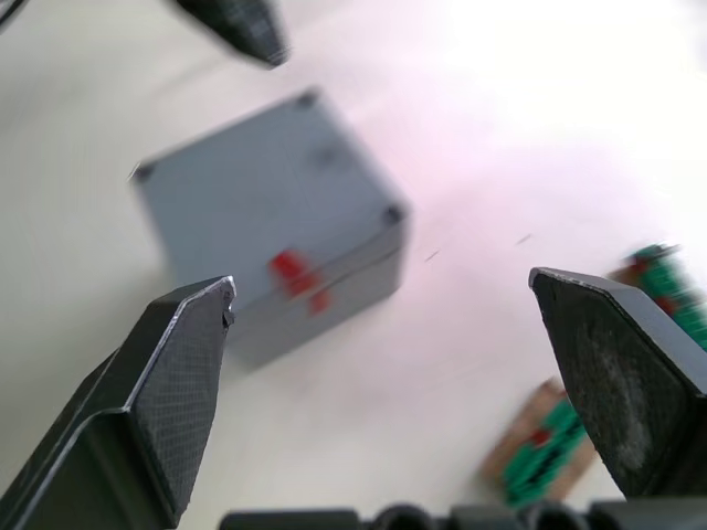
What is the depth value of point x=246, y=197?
Maybe 6.0 inches.
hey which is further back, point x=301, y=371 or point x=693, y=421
Point x=301, y=371.
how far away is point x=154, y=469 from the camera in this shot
Somewhere near 2.4 inches.
